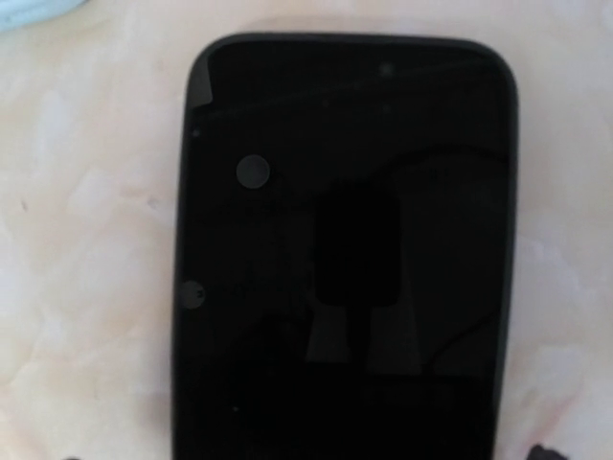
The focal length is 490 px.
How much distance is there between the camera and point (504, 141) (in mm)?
98

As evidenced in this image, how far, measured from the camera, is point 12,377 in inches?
4.55

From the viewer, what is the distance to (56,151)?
116 mm

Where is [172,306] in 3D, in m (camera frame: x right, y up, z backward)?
(-0.029, -0.017, -0.107)

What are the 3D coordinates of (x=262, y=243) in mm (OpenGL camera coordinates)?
(-8, -3, -103)

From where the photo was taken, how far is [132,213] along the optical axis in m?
0.113

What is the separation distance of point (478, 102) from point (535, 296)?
1.79 inches

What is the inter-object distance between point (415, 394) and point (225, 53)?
0.280ft

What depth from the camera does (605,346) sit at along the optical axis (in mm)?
102

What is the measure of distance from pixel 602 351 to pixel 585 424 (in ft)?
0.059

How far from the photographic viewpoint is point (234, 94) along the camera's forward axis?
104mm

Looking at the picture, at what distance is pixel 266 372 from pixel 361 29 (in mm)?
81

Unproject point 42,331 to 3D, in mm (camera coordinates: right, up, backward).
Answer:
(-66, -26, -115)

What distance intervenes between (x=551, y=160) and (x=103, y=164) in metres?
0.107

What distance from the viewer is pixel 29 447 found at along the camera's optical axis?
0.115m

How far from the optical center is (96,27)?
11.6 centimetres

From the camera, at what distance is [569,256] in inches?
4.08

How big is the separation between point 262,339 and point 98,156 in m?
0.060
